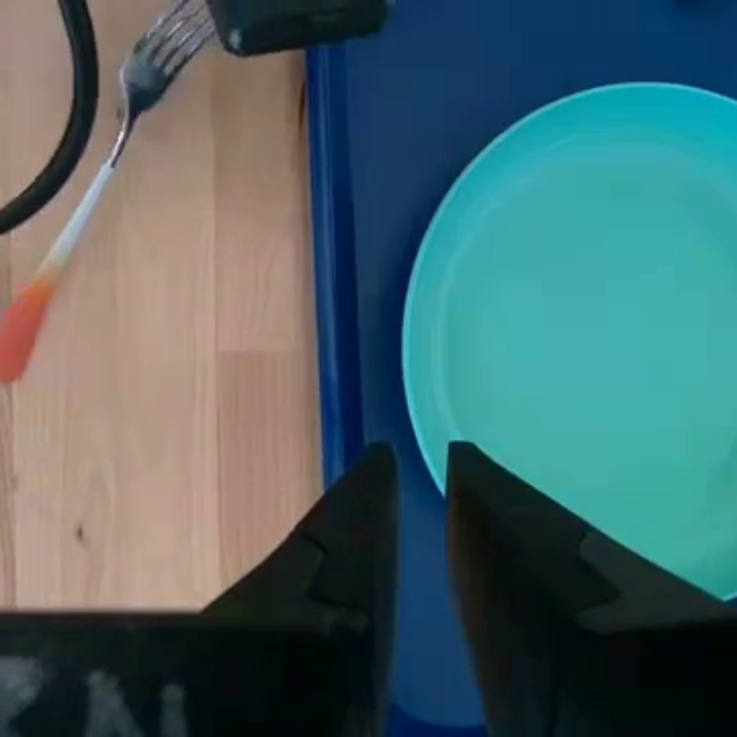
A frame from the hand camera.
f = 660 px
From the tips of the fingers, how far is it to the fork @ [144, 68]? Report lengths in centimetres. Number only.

28.0

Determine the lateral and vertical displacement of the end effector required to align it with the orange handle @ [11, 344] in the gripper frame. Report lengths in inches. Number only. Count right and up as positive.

[-6.6, -1.6]

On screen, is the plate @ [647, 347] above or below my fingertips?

above

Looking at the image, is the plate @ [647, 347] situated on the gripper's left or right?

right

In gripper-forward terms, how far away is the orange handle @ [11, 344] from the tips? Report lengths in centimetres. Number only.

19.4

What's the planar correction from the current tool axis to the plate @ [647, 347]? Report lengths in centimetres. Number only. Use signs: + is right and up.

[14.9, -5.6]

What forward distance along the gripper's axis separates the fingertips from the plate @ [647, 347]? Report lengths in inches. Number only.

9.3

